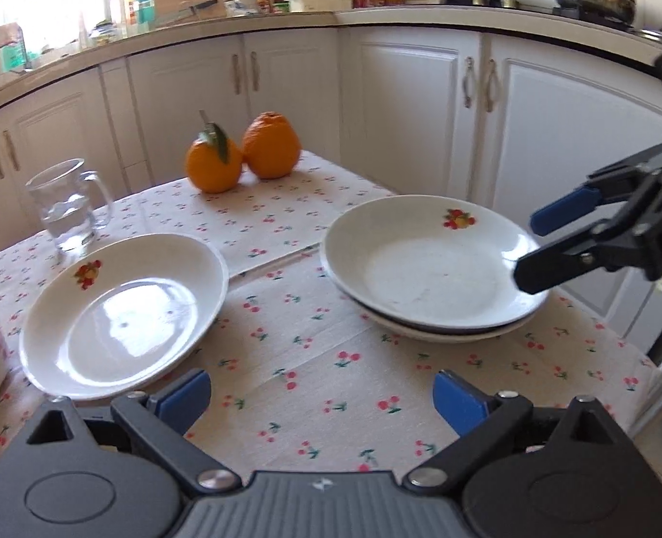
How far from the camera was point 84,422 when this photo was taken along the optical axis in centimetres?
7.2

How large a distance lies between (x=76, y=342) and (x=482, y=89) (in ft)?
3.166

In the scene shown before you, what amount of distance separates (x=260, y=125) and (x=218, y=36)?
0.789 meters

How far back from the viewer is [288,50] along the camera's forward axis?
1.086 meters

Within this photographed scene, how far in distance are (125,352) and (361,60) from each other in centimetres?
121.6

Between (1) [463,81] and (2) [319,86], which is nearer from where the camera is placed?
(1) [463,81]

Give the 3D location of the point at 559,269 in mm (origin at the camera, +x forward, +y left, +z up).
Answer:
(137, -102, 1)

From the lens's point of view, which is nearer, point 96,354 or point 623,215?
point 623,215

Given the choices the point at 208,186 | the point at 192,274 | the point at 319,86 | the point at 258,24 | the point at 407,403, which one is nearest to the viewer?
the point at 407,403

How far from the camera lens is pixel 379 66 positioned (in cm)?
105.9

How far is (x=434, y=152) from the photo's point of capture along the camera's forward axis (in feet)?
3.374

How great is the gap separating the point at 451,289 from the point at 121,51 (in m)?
1.073

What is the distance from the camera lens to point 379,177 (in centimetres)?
131.4

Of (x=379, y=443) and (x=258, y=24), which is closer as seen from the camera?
(x=379, y=443)

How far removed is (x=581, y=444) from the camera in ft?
0.190

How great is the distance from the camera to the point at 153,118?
96.6 cm

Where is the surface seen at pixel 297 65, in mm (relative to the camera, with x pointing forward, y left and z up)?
(1138, 115, 728)

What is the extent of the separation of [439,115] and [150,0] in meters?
1.064

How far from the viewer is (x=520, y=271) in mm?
153

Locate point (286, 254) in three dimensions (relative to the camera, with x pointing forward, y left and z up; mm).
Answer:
(324, 40, 13)

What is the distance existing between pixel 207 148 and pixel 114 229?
0.156 metres

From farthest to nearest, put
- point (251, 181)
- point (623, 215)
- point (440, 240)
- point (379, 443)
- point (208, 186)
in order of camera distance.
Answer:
point (251, 181) → point (208, 186) → point (440, 240) → point (379, 443) → point (623, 215)

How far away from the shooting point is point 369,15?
0.930 m
